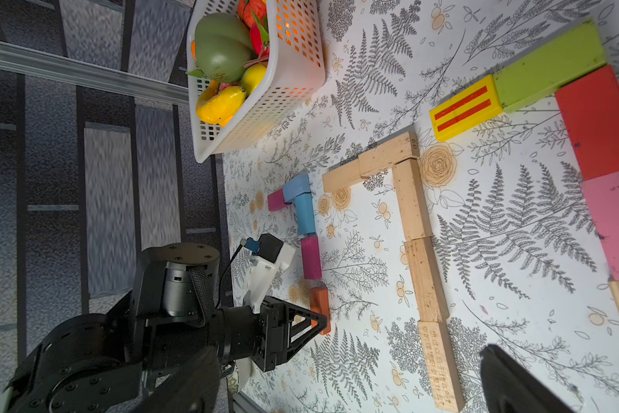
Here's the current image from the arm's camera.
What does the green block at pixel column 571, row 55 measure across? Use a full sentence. The green block at pixel column 571, row 55 is roughly 0.031 m across.
